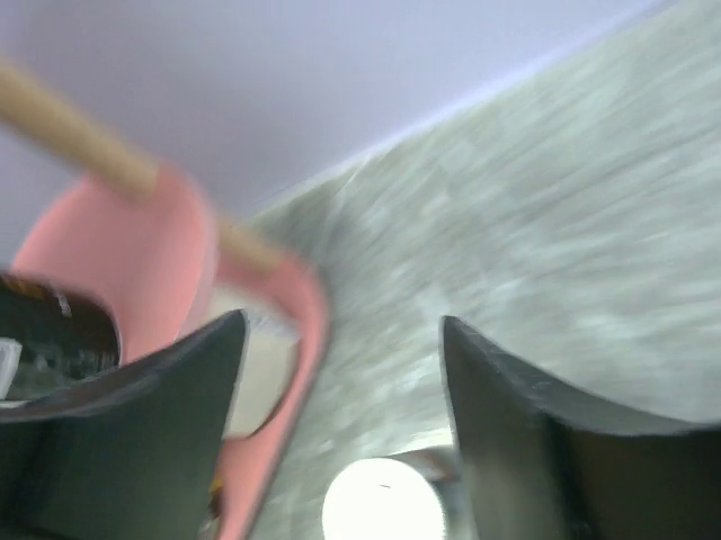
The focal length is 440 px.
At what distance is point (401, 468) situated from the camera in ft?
0.901

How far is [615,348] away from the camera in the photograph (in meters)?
0.353

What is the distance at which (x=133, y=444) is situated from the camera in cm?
7.8

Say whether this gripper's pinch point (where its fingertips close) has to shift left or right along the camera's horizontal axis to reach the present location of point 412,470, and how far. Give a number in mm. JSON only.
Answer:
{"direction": "right", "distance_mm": 39}

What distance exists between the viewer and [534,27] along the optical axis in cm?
40.8

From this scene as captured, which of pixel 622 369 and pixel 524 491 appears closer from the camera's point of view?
pixel 524 491

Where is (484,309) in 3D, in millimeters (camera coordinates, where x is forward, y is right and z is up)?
(399, 114, -34)

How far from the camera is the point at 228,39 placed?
1.103 feet

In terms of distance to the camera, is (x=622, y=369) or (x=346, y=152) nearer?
(x=622, y=369)

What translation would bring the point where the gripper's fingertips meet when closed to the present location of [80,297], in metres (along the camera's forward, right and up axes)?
(0.113, -0.161, 0.003)

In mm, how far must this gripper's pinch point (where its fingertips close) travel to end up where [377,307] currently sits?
286

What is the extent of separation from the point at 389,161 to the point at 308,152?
90mm

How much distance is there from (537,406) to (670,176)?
40.6 centimetres

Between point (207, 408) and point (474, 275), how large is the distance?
33.4 cm

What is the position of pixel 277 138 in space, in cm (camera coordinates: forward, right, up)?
(44.0, -8.1, 13.4)

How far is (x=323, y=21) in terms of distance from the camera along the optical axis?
345mm

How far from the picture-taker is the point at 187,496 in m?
0.103

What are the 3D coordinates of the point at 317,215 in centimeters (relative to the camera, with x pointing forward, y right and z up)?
(49.5, -4.7, 6.4)

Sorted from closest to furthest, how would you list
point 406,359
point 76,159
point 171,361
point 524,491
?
point 524,491
point 171,361
point 76,159
point 406,359

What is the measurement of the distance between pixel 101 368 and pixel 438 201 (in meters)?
0.330

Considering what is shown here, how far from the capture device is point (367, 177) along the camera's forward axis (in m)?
0.490

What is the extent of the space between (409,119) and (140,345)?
34.4cm

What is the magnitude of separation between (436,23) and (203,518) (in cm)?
39.5

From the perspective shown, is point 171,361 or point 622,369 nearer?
point 171,361

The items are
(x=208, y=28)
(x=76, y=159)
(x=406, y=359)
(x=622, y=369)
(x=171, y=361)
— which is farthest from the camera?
(x=406, y=359)

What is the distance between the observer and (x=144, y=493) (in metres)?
0.083

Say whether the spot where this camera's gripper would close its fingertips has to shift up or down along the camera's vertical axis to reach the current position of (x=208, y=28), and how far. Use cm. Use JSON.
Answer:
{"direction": "up", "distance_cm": 19.9}
